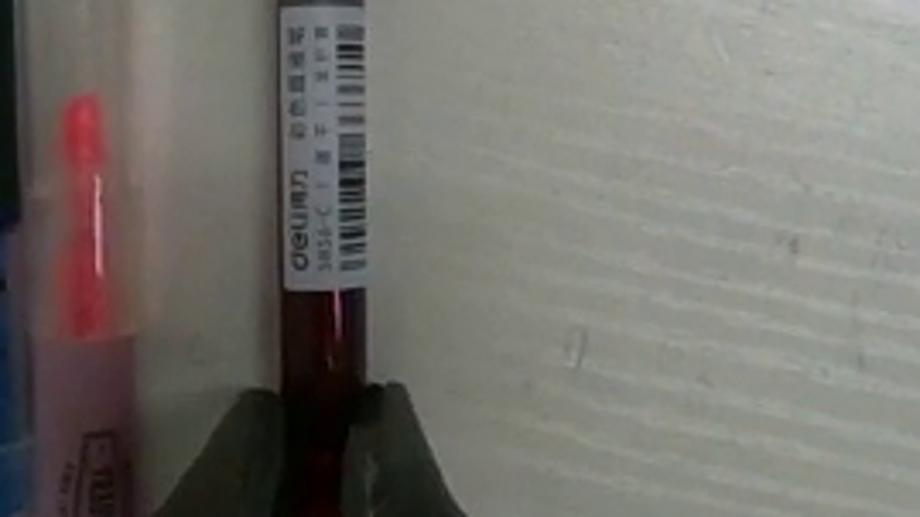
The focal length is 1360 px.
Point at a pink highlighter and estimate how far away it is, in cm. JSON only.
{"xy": [80, 25], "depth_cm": 14.5}
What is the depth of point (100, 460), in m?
0.149
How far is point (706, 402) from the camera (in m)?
0.149
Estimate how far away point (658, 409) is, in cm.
15.0
